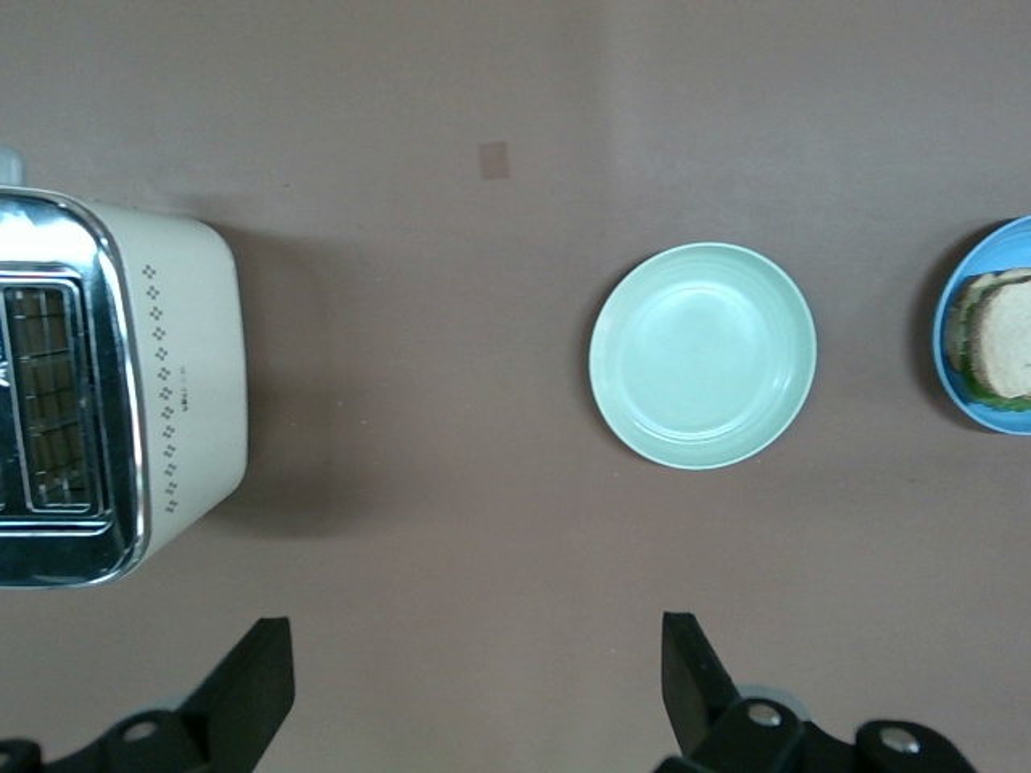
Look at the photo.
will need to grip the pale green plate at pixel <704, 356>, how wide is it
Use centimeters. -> 20.1 cm
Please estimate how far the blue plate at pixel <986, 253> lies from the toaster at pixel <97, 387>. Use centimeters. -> 69.9 cm
